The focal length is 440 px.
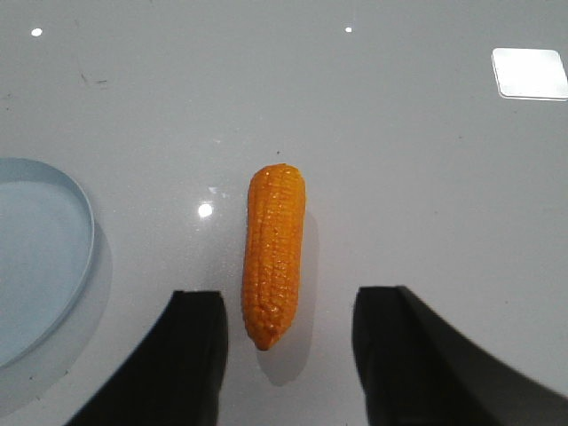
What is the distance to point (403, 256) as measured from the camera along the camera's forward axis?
13.14 inches

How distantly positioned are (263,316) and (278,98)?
22.7 centimetres

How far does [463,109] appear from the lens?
1.342 feet

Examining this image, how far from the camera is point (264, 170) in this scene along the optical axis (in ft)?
1.086

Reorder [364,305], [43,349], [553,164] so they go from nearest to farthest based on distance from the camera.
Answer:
[364,305], [43,349], [553,164]

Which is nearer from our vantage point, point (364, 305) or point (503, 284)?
point (364, 305)

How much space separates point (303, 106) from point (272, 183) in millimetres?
129

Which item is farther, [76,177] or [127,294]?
[76,177]

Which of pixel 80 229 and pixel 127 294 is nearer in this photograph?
pixel 127 294

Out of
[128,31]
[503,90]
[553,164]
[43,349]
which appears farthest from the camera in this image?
[128,31]

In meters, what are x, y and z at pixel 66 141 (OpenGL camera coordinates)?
(-0.196, 0.056, -0.402)

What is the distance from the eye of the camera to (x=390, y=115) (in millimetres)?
408

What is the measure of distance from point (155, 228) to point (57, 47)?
0.259 metres

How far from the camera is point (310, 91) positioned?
1.401ft

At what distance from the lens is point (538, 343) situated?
29.8cm

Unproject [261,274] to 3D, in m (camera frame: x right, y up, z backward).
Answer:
(-0.013, -0.047, -0.285)

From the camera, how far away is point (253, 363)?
0.296m

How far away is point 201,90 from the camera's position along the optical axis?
431mm

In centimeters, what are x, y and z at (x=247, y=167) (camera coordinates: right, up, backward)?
(-3.0, 3.1, -38.2)

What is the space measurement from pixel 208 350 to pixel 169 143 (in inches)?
13.10

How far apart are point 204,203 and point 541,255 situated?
0.867 feet

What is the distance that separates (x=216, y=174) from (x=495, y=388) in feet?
1.064

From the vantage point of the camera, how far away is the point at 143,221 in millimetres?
356
